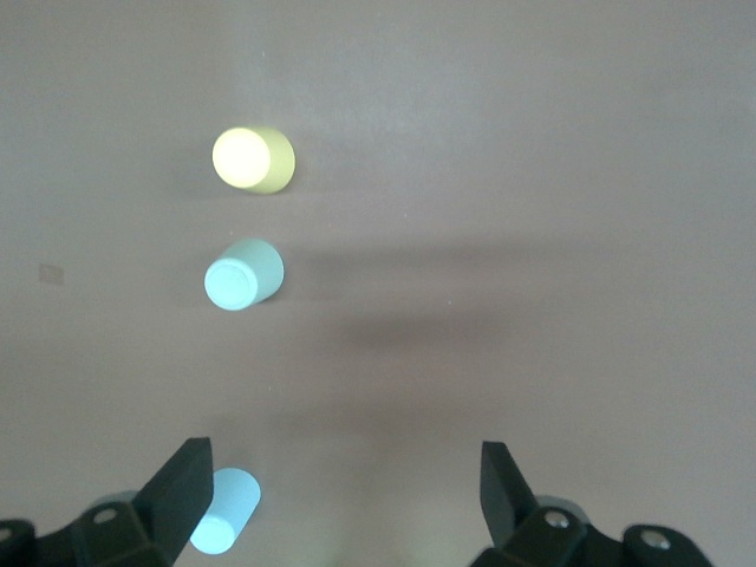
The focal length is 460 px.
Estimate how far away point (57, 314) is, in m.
0.571
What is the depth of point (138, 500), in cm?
11.4
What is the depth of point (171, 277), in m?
0.557
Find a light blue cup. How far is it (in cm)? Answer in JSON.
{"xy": [245, 277], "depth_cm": 47.1}
